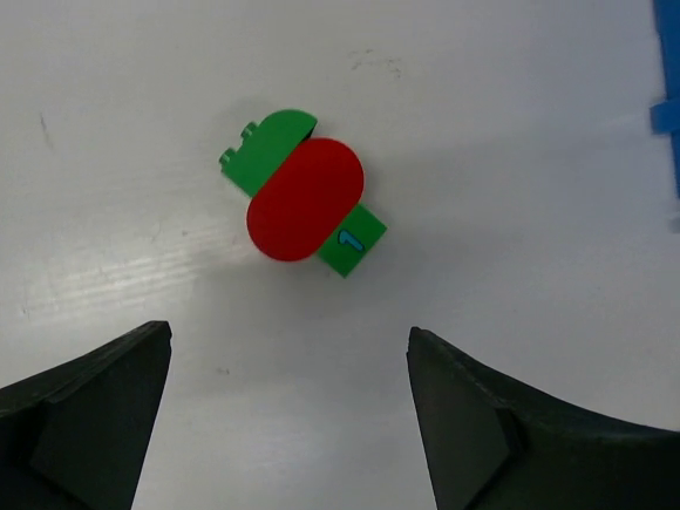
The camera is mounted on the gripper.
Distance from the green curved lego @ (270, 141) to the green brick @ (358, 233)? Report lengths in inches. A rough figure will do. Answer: 2 in
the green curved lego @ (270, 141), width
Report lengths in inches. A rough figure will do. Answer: 1 in
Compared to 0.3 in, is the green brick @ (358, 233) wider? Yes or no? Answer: Yes
